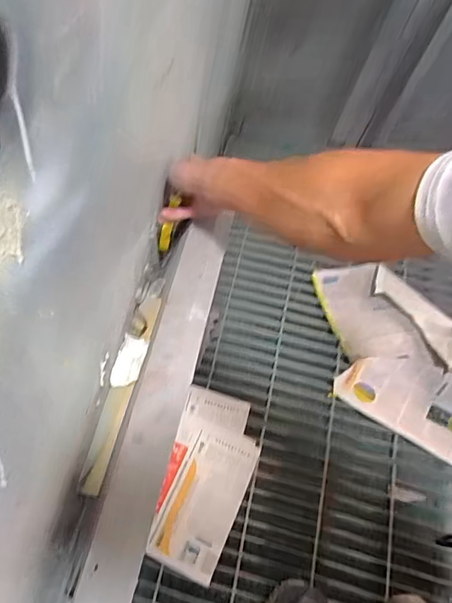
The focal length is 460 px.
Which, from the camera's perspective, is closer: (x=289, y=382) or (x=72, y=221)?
(x=72, y=221)

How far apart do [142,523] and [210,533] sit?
2.572 feet

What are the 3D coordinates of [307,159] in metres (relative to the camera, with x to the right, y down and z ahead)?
(0.063, -0.119, 0.458)

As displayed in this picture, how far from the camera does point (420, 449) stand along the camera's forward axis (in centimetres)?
136.9

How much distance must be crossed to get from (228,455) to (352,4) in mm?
1295

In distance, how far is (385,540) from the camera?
121.6cm

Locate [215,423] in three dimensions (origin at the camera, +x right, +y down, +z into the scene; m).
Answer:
(-0.042, 0.356, 1.268)

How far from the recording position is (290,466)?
126.4 cm

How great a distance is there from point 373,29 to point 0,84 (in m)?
1.620

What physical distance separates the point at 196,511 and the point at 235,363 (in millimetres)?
452

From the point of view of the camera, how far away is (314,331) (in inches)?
60.17

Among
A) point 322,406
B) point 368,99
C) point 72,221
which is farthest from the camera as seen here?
point 368,99

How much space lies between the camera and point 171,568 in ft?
3.505

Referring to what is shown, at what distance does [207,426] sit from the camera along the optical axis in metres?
1.252

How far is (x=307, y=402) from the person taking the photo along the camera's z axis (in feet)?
4.577

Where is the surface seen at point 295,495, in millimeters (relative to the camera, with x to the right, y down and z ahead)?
(170, 533, 1230)

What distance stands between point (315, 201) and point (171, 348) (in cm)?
22.5

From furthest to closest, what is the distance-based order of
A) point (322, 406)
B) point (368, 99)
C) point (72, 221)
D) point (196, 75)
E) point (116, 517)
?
1. point (368, 99)
2. point (322, 406)
3. point (196, 75)
4. point (116, 517)
5. point (72, 221)

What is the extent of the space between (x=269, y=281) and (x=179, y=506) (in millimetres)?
768

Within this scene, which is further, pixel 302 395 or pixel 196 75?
pixel 302 395

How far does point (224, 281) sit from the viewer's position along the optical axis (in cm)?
154.2

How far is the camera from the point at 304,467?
4.179 ft
